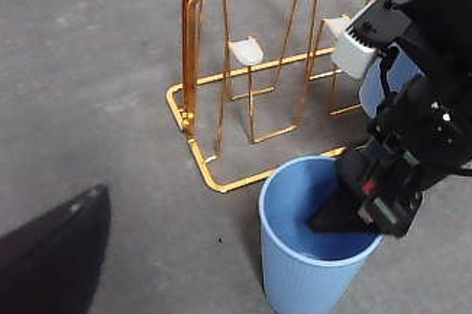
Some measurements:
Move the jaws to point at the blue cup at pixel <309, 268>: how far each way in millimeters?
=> left: 4 mm, down: 185 mm
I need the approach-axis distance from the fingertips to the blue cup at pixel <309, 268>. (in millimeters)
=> roughly 222 mm
